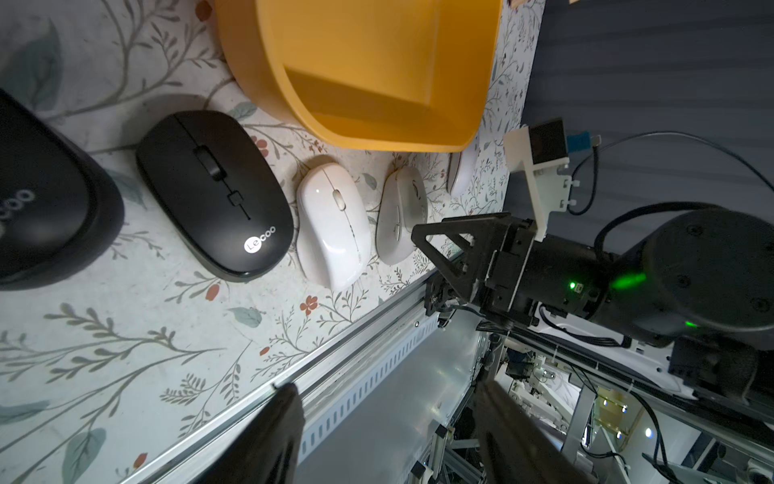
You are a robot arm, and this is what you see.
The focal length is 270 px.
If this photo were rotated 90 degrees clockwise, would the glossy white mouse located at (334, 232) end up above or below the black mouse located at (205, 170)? below
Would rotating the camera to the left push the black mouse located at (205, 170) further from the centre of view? no
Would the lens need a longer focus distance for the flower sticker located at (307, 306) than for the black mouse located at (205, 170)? yes
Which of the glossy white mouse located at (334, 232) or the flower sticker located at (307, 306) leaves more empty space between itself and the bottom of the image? the glossy white mouse
